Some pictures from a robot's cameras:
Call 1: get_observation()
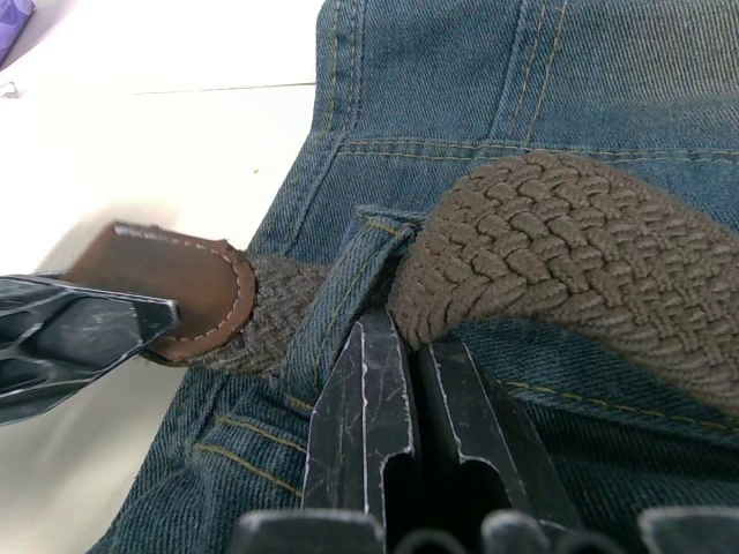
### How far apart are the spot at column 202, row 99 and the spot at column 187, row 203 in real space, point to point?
75 millimeters

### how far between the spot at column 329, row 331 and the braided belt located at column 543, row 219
48 millimeters

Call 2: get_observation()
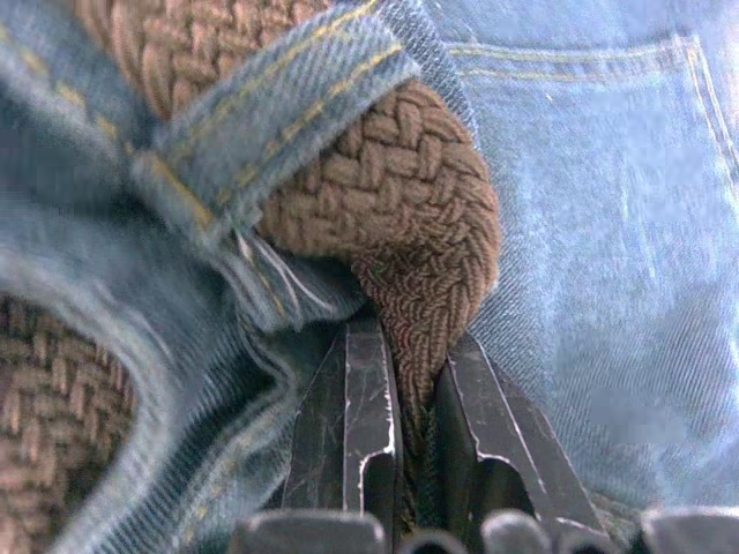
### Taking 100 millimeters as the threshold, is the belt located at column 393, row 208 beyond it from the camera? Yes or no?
No

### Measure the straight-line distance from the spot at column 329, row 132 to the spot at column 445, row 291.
31 millimeters

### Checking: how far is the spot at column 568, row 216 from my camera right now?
123 millimeters

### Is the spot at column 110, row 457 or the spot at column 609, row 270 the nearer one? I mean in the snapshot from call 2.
The spot at column 110, row 457

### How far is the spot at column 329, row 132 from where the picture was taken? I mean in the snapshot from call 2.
63 millimeters

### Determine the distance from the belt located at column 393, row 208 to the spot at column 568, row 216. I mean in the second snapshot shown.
75 millimeters

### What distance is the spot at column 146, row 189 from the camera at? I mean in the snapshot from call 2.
61 millimeters

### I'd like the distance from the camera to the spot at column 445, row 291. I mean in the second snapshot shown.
75 millimeters

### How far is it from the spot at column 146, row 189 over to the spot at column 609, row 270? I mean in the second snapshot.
119 millimeters

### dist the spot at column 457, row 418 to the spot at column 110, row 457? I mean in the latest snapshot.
51 millimeters

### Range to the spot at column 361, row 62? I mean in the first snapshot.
174 millimeters

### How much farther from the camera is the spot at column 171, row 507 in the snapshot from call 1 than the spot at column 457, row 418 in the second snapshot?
30 millimeters

